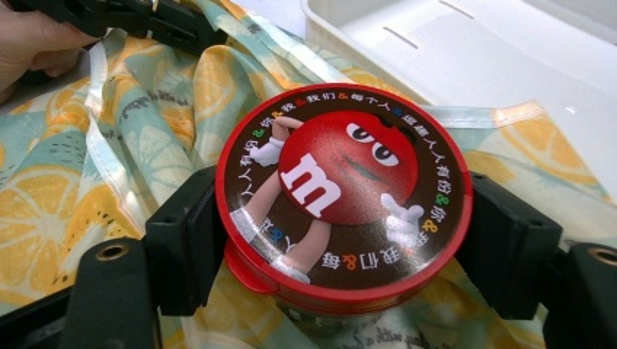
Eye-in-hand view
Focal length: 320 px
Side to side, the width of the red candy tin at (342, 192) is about 62 mm.
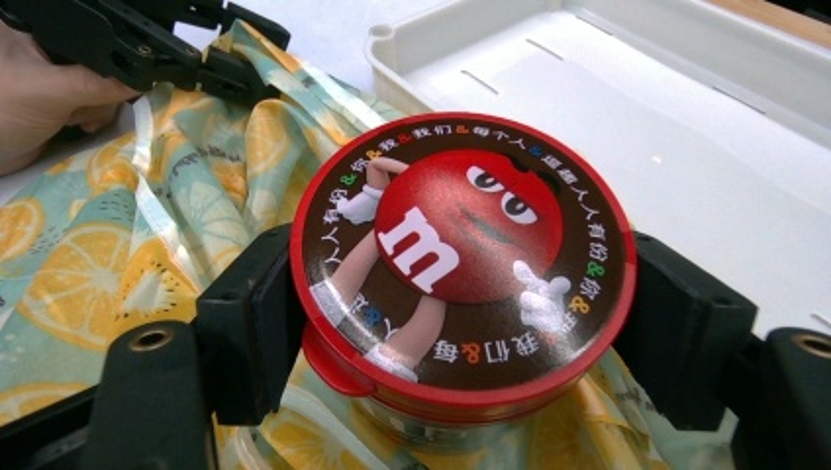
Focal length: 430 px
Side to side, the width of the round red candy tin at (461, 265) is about 64 mm.
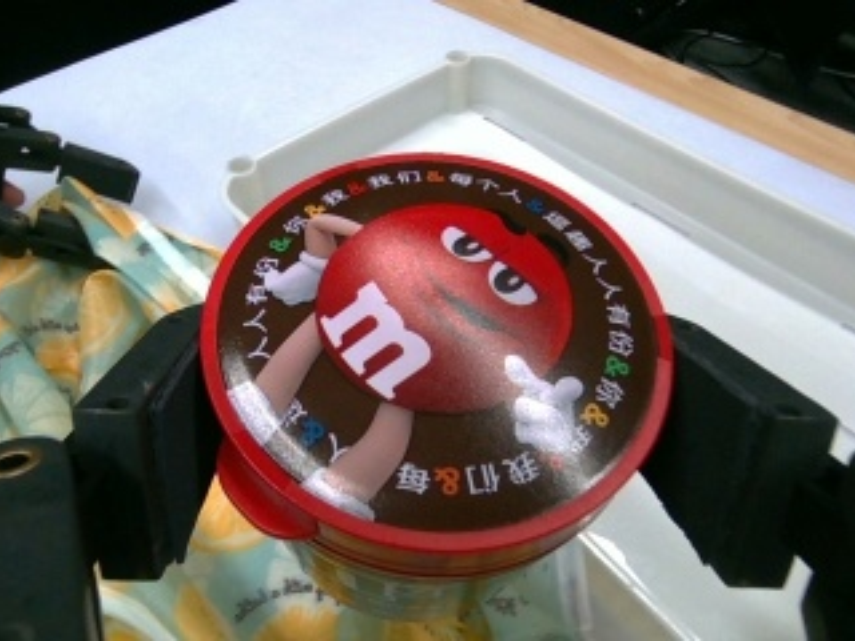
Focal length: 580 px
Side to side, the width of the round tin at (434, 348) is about 65 mm.
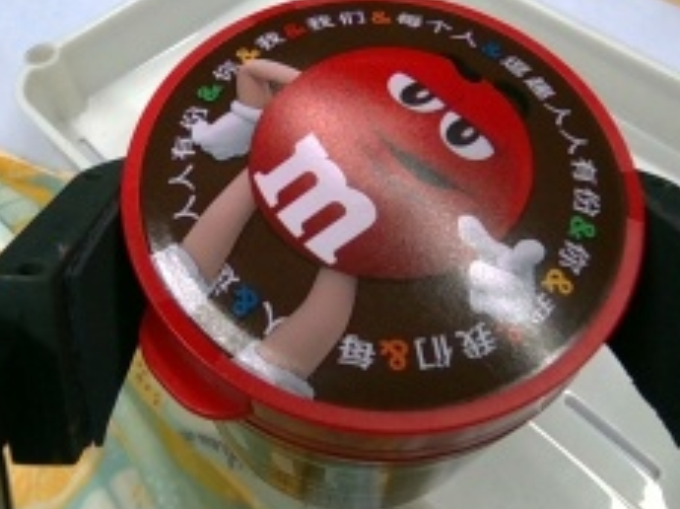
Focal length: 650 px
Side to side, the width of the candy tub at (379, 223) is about 65 mm.
